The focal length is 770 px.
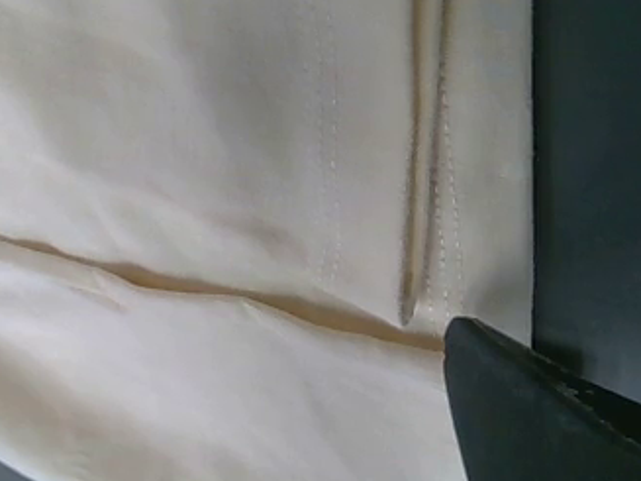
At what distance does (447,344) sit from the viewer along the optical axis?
0.157 meters

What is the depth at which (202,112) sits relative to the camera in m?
0.155

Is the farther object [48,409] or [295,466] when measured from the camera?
[48,409]

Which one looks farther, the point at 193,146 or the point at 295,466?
the point at 295,466

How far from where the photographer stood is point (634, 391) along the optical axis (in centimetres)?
15.6

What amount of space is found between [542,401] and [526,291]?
0.042m

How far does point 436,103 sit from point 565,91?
2.0 cm

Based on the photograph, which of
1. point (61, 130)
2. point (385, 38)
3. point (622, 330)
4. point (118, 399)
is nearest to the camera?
point (385, 38)

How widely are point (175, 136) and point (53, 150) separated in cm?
3.9

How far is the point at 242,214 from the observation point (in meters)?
0.168

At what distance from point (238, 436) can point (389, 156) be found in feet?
0.378

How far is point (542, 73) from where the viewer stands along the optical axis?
0.126 meters

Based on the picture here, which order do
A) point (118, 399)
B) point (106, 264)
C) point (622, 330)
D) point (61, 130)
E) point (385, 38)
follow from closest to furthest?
point (385, 38) → point (622, 330) → point (61, 130) → point (106, 264) → point (118, 399)

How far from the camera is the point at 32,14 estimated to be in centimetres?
15.8

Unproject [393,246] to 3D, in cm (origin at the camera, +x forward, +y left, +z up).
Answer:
(15.4, -1.4, -0.1)

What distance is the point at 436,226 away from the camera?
5.81 inches

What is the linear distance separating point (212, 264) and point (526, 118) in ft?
0.275

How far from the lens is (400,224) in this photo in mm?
150

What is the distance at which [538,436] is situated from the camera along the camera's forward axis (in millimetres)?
111

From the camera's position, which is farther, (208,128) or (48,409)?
(48,409)

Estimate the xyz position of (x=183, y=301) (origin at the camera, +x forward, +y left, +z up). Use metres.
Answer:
(0.194, 0.035, -0.015)

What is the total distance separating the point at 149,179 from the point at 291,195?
0.037 meters

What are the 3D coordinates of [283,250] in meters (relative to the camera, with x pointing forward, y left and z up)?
(0.169, 0.008, -0.002)
